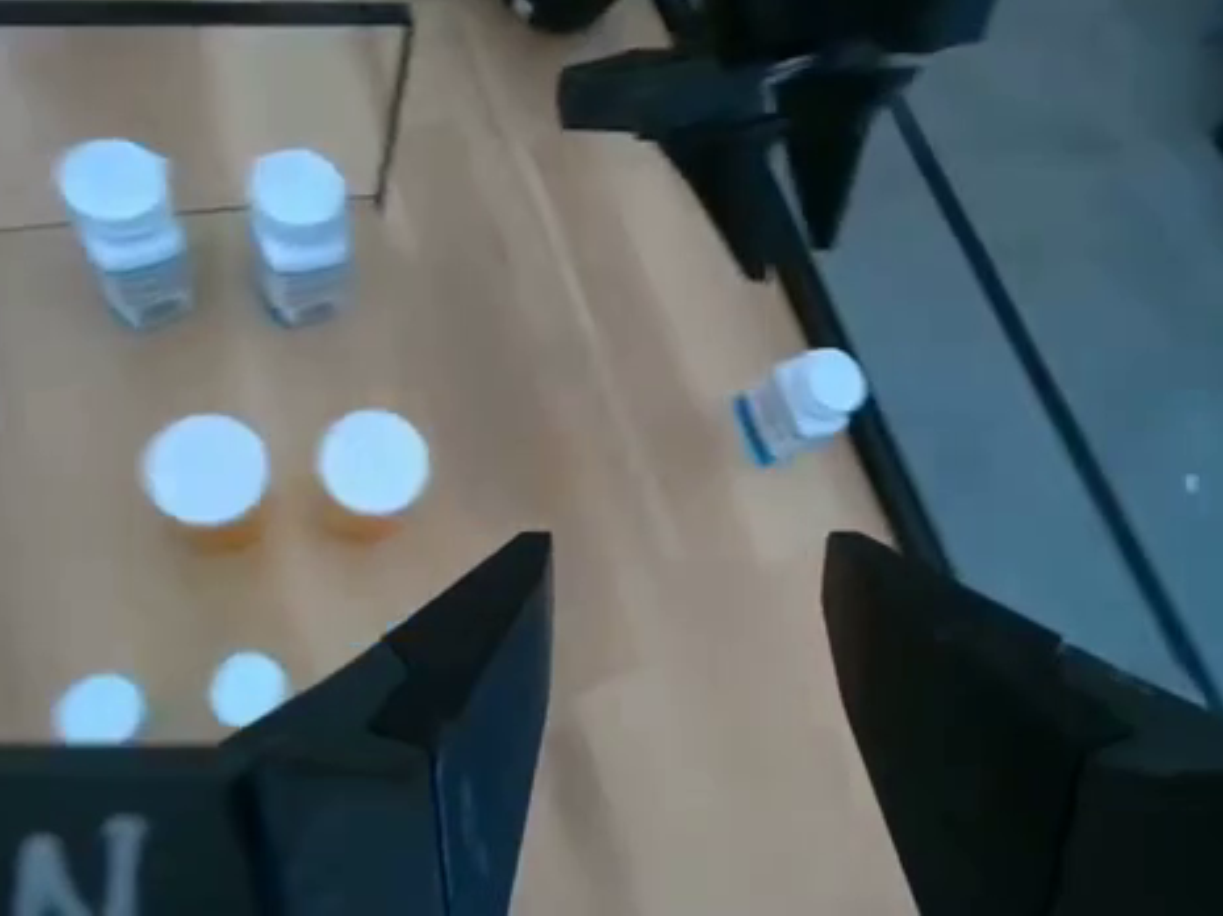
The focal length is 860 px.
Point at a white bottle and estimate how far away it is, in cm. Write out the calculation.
Pixel: (792, 411)
Edge pixels: (781, 363), (821, 443)
Size in the image = sqrt((821 - 781)^2 + (443 - 363)^2) = 89 px
Physical size: about 5.2 cm
Depth = focal length * physical size / size in the image = 860 * 5.2 / 89 = 50.2 cm
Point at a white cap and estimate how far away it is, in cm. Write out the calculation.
Pixel: (203, 456)
Edge pixels: (143, 469), (266, 469)
Size in the image = 266 - 143 = 123 px
Physical size: about 4.4 cm
Depth = focal length * physical size / size in the image = 860 * 4.4 / 123 = 30.8 cm
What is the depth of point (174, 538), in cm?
37.4
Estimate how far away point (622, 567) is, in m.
0.489
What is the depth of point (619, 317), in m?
0.547
